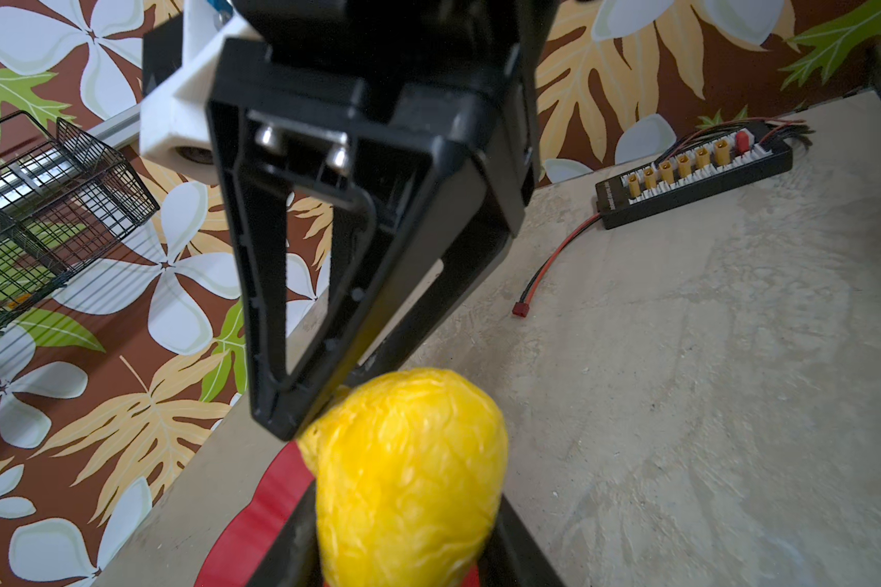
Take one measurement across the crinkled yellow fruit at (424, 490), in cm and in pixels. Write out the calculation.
Actual size ≈ 4.1 cm
Edge pixels: (316, 511), (504, 475)
Apparent size = √((504 - 316)² + (511 - 475)²) = 191 px
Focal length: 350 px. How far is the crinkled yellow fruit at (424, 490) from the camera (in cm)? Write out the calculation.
Distance = focal length · actual size / apparent size = 350 · 4.1 / 191 = 7.5 cm
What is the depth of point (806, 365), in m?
0.19
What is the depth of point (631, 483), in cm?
20.1
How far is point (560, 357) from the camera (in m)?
0.29
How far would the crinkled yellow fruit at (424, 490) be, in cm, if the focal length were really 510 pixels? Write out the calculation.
Distance = focal length · actual size / apparent size = 510 · 4.1 / 191 = 10.9 cm
